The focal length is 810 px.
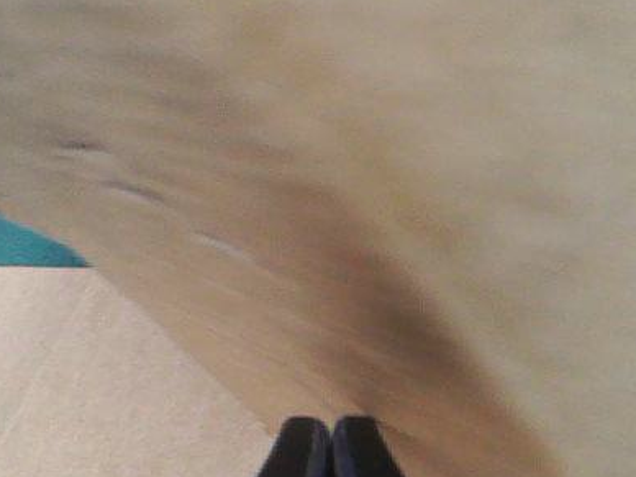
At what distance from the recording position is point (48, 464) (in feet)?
1.012

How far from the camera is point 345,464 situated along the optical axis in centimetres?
10.0

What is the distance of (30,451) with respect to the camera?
1.041ft

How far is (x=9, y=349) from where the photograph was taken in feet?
1.149

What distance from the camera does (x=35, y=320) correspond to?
0.346 m

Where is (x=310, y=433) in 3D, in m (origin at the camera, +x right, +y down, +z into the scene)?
(-0.001, 0.027, 0.110)

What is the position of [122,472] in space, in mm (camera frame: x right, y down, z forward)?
(-69, 82, 283)

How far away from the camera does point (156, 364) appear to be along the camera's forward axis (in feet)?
0.953

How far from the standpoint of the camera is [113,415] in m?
0.296

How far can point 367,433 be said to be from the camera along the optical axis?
0.110m

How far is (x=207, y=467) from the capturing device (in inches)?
10.25
